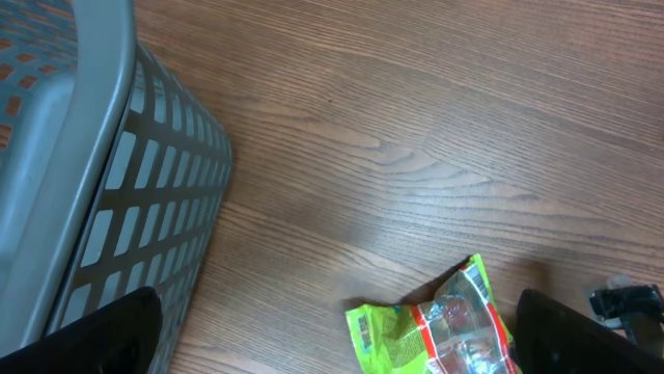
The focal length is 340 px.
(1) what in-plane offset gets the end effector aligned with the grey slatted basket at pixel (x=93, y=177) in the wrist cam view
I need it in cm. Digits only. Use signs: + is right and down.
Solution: -7.6, -2.8
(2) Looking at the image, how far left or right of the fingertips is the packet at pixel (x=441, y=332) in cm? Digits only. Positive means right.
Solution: 10.9
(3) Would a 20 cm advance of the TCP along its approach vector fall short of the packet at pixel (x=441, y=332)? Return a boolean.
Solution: False
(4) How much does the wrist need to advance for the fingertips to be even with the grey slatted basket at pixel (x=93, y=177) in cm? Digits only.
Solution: 2.7
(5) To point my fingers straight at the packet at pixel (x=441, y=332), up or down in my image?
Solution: down
